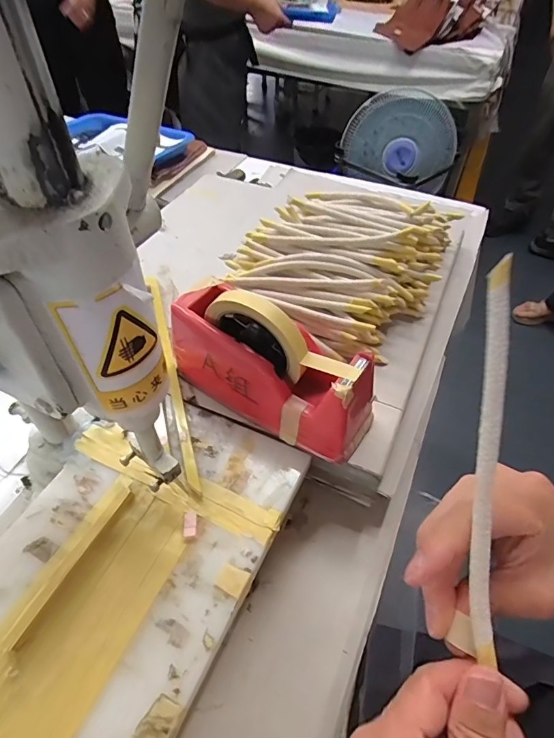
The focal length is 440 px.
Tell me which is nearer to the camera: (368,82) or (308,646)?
(308,646)

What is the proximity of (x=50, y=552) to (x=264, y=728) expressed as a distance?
21.4cm

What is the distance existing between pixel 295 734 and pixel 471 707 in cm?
19.7

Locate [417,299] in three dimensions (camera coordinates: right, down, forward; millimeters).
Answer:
(167, -82, 525)

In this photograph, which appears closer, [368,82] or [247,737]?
[247,737]

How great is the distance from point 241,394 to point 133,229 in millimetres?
182

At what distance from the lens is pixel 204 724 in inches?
13.14

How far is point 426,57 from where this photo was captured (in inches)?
58.88

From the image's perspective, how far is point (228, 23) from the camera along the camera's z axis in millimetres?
1162

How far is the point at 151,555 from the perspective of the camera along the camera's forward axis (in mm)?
356

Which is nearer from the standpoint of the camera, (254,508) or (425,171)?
(254,508)

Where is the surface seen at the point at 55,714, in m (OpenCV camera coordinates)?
(-0.146, 0.228, 0.292)

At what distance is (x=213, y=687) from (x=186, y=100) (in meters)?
1.341

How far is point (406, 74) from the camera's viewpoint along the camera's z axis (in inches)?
61.35

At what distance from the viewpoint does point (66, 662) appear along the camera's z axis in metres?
0.309

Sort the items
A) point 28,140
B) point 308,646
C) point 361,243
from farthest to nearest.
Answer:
1. point 361,243
2. point 308,646
3. point 28,140

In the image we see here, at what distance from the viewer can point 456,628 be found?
0.738 feet

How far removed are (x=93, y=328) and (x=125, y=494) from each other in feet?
0.687

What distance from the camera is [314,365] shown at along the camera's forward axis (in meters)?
0.369

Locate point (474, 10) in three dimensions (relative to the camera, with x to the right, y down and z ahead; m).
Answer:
(0.692, -1.256, 1.548)

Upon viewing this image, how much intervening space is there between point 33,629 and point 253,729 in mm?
179

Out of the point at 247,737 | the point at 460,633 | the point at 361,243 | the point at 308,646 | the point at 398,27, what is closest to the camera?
the point at 460,633

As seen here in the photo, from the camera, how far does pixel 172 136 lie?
87.8cm
